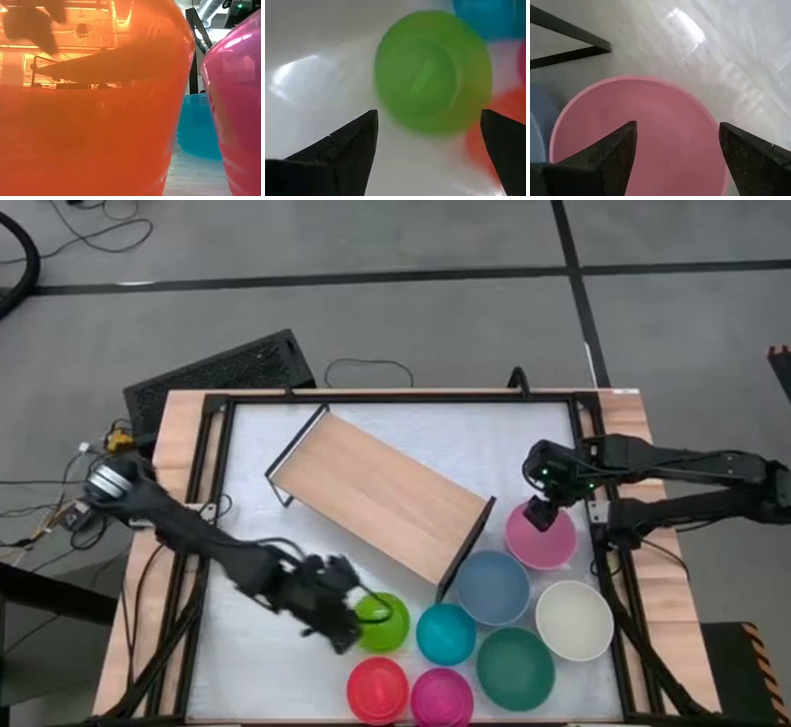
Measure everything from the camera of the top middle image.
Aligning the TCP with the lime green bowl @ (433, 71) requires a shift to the right.
